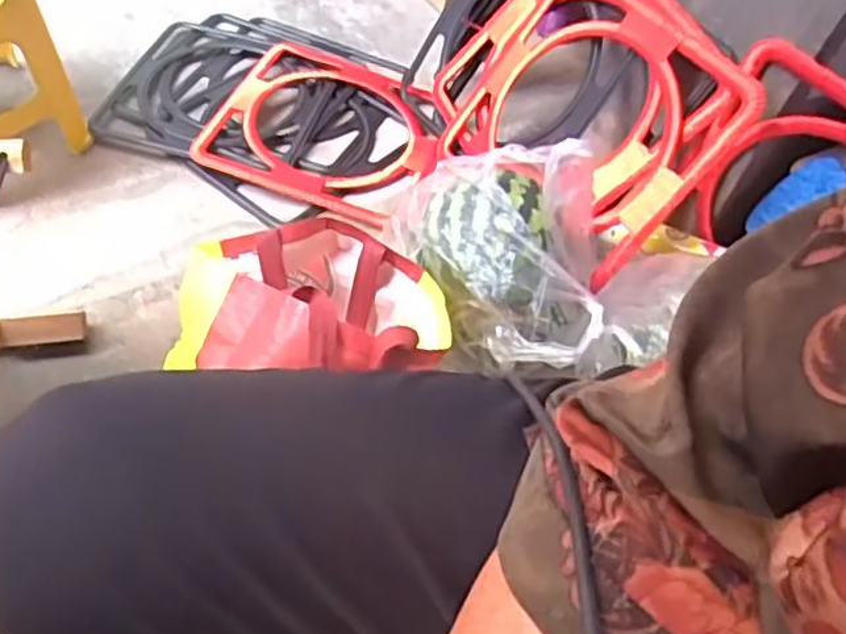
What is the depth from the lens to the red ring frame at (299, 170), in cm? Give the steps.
Edge pixels: (230, 94), (433, 166)
Real size across the view ≈ 34.2 cm
Size in the image = sqrt((433 - 230)^2 + (166 - 94)^2) = 215 px
Focal length ≈ 760 px
Distance from the camera = focal length * real size / size in the image = 760 * 34.2 / 215 = 120.9 cm
